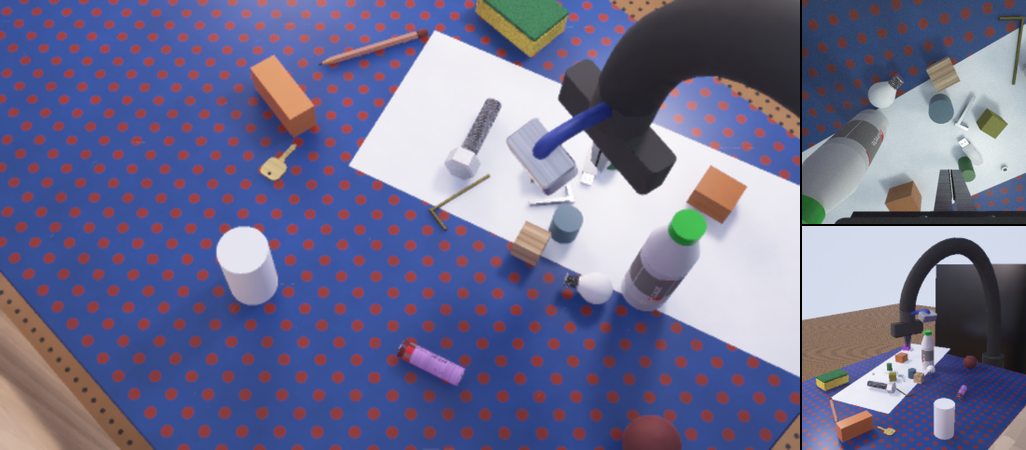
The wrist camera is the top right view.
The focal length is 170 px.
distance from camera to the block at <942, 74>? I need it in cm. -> Around 18.8 cm.
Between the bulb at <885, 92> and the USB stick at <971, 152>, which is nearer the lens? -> The bulb is nearer the lens.
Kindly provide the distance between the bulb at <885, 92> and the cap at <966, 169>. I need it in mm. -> The distance is about 149 mm.
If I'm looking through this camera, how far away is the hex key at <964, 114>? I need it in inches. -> Estimated at 8.8 in.
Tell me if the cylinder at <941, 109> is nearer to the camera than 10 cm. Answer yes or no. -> no
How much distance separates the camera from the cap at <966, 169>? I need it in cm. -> Maybe 22.9 cm.
